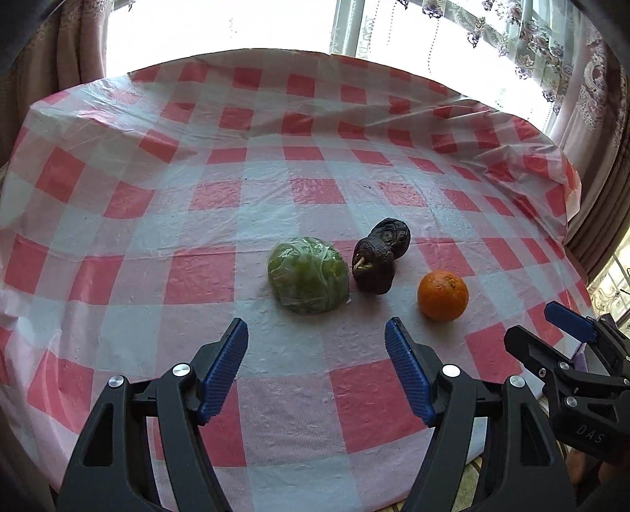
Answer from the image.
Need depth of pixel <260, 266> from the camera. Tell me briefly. Roughly 18.8 centimetres from the viewpoint.
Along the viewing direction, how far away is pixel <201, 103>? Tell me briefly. Roughly 33.8 centimetres from the viewpoint.
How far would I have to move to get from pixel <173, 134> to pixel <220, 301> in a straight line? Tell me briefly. I'd say 30.2 centimetres.
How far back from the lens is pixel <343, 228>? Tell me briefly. Maybe 23.1 centimetres.
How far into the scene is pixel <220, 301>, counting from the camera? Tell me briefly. About 16.3 centimetres.
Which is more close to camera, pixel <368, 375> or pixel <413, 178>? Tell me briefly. That's pixel <368, 375>.
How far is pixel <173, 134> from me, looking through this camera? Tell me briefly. That's 29.2 centimetres.
